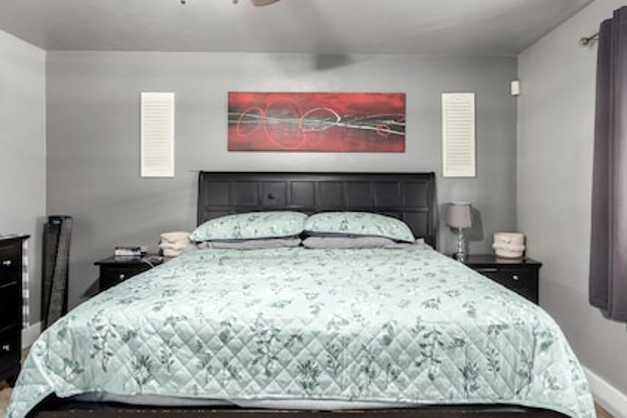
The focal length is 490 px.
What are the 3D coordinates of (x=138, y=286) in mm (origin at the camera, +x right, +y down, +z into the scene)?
(-773, 346, 2193)

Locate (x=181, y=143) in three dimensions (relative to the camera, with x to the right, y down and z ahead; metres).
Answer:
(-1.12, -0.56, 4.24)

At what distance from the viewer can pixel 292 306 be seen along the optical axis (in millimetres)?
1855

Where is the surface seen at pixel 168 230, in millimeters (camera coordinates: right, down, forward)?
(-1243, 186, 4243)

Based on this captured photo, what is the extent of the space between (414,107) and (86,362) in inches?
130

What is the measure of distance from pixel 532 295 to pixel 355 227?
1466mm

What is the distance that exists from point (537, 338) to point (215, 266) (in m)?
1.65

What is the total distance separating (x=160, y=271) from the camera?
2547 millimetres

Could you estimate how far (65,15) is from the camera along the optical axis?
3.42 metres

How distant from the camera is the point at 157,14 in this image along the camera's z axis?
11.0 ft

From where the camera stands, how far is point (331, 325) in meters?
1.77

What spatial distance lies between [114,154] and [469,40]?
10.1 feet

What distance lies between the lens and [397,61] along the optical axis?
4219 millimetres

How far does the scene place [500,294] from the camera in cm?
199

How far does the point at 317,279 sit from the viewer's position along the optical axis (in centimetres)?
228

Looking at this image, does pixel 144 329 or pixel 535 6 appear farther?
pixel 535 6

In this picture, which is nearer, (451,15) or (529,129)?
(451,15)

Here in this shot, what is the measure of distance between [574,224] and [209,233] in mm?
2545

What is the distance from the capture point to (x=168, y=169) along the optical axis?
167 inches

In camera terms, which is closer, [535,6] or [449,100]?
[535,6]

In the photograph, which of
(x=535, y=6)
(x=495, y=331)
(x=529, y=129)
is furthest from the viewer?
(x=529, y=129)

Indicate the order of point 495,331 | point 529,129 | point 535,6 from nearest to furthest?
point 495,331 → point 535,6 → point 529,129

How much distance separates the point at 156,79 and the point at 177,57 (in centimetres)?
26
